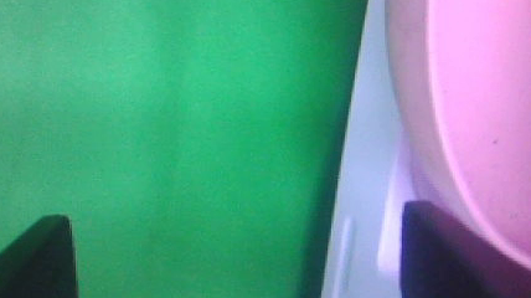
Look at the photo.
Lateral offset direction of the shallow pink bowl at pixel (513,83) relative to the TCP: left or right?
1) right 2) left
1) right
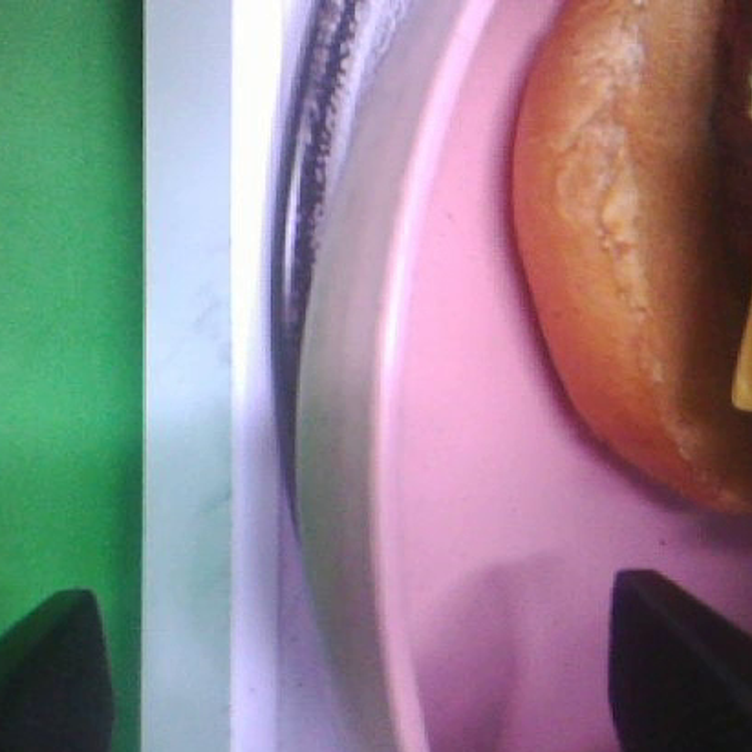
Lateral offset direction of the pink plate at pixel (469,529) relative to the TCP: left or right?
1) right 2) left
1) right
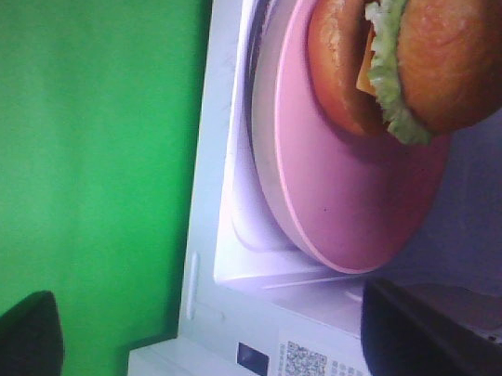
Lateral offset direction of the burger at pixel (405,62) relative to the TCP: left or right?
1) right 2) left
1) right
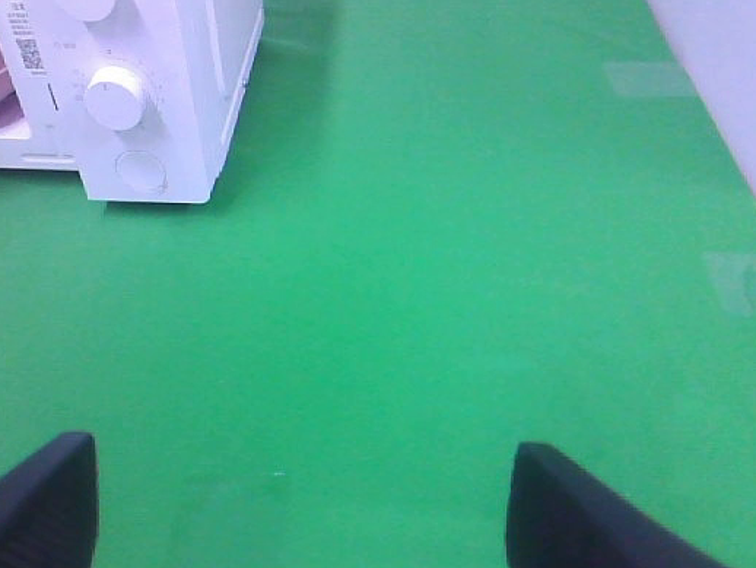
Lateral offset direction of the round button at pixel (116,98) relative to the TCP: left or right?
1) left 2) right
1) left
